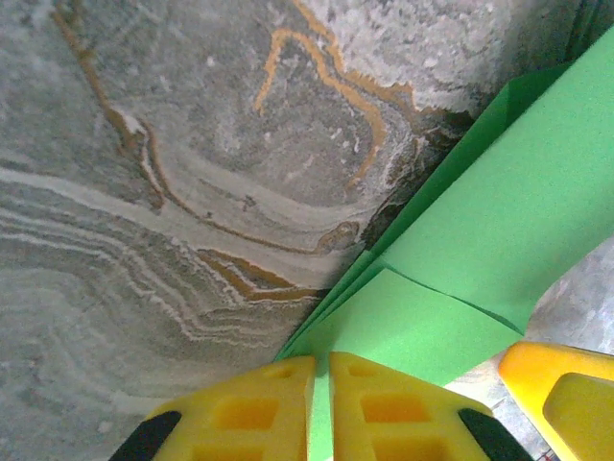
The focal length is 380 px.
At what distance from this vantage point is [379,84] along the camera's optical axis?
0.064m

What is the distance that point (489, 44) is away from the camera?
0.238ft

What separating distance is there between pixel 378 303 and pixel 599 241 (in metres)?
0.105

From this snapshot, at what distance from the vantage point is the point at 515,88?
0.079 m

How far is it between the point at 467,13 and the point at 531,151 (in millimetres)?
37

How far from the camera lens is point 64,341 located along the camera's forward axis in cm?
5.8

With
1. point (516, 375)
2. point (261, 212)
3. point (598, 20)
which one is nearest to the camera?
point (261, 212)

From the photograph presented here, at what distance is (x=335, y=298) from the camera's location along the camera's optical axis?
82mm

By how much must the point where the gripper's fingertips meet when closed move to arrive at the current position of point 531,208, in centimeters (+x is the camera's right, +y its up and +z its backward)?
(5.9, 4.1, -0.9)

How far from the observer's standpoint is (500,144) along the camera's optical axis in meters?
0.081

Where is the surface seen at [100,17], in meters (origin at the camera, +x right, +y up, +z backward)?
(-0.024, 0.024, -0.042)

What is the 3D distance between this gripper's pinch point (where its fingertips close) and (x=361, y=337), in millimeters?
14

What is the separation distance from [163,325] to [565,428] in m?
0.105

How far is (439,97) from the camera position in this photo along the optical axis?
2.85 inches

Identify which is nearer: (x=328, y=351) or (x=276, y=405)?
(x=276, y=405)

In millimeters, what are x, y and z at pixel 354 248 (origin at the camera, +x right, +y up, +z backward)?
(9, -4, -80)

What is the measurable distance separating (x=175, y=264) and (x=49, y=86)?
30mm

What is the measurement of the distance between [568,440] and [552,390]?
0.013 meters

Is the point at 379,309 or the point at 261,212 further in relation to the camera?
the point at 379,309

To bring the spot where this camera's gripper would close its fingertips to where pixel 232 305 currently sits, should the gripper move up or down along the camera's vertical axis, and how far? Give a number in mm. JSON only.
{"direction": "up", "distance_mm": 21}

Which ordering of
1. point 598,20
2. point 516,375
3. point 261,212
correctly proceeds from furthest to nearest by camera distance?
point 516,375 → point 598,20 → point 261,212

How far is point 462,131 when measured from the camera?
3.16 inches

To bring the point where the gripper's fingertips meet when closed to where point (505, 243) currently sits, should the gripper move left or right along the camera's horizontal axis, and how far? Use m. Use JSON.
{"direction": "right", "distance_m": 0.053}

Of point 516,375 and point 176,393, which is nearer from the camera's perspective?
point 176,393

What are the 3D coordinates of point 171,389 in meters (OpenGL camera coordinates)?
(-0.028, -0.031, -0.073)

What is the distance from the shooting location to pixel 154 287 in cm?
6.1

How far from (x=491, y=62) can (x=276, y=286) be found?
6.2cm
